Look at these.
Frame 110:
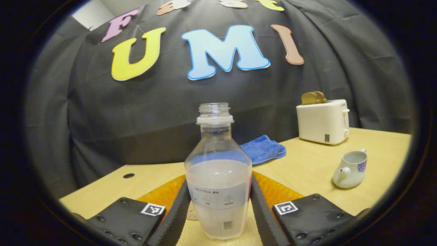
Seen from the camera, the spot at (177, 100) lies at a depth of 54.4 centimetres.
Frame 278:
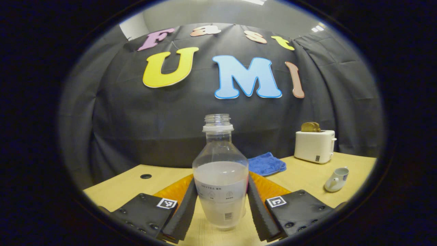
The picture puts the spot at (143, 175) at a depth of 39.1 centimetres.
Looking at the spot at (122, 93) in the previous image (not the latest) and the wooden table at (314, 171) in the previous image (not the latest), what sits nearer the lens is the wooden table at (314, 171) in the previous image (not the latest).
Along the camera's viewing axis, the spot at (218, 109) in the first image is 11.5 centimetres out.
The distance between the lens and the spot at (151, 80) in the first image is 52.9 centimetres.
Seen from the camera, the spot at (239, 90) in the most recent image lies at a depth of 54.1 centimetres.
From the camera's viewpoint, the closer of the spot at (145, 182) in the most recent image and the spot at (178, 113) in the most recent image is the spot at (145, 182) in the most recent image.
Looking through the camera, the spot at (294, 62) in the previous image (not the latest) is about 55.5 centimetres away.
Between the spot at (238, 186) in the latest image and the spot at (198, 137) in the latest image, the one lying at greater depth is the spot at (198, 137) in the latest image.
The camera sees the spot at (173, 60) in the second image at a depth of 52.9 centimetres.
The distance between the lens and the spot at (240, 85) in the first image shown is 54.8 centimetres.
